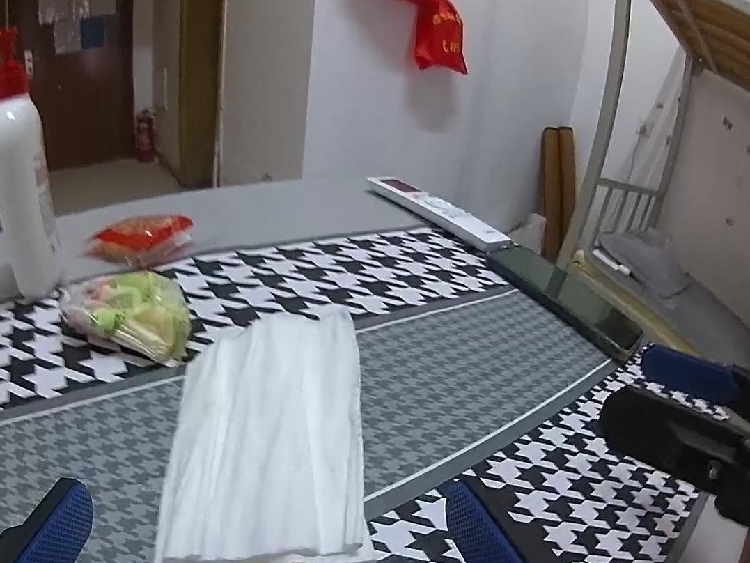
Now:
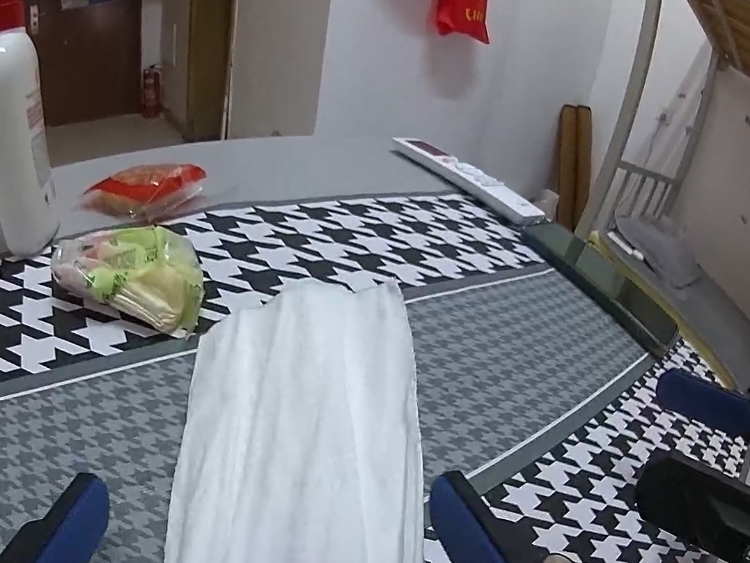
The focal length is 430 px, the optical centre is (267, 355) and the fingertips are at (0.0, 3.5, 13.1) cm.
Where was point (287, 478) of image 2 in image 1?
[253, 466]
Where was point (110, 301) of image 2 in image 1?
[111, 336]
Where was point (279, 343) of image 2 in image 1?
[250, 363]
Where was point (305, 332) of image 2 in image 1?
[271, 354]
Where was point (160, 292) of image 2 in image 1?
[154, 328]
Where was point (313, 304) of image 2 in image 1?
[279, 331]
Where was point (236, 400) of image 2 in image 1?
[214, 410]
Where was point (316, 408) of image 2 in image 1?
[278, 412]
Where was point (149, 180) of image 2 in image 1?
[143, 230]
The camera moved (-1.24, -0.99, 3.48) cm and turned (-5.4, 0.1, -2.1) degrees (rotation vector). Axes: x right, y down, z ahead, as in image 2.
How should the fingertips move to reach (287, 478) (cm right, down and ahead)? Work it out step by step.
Same point in image 1: (253, 466)
Lens distortion: small
With the camera's turn undone = (253, 466) rotated by (5.4, -0.1, 2.1) degrees = (249, 423)
Disparity in y = 423 - 478 = -55 px
Pixels from centre = 423 - 355 = 68 px
Depth = (focal length * move down - pixels from centre * move ahead) / disparity = (430 * (-0.99) - 68 * 3.48) / (-55) = (-425.7 - 236.64) / (-55) = -662.34 / (-55) = 12.0 cm
Right of the camera = (x - centre x) * depth / focal length = (287 - 267) * 12.0 / 430 = 0.6 cm
Down from the camera = (y - centre y) * depth / focal length = (478 - 355) * 12.0 / 430 = 3.4 cm
From the fingertips = (right, down, depth) - fingertips = (0.6, 3.4, 12.0) - (0.0, 3.5, 13.1) = (0.6, -0.1, -1.1) cm
Between the fingers? yes
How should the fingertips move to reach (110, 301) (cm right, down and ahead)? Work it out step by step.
Same point in image 1: (111, 336)
Lens distortion: too large to triangulate
Estimated depth ≈ 19.7 cm
Right of the camera ≈ -7.6 cm
Down from the camera ≈ -2.6 cm
From the fingertips = (right, down, depth) - fingertips = (-7.6, -2.6, 19.7) - (0.0, 3.5, 13.1) = (-7.6, -6.1, 6.6) cm
Between the fingers? no
